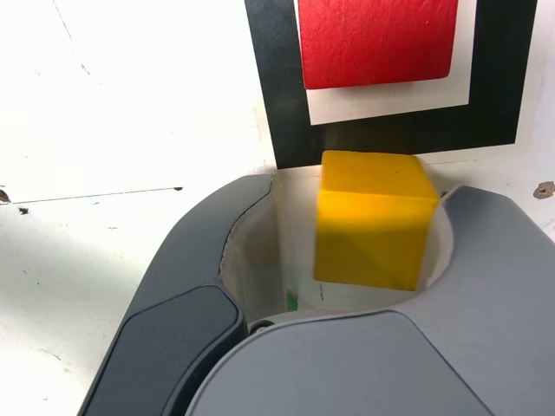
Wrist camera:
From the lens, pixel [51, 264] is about 22 cm away.
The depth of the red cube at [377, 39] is 9 cm.
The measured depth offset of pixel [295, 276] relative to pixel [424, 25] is 10 cm.
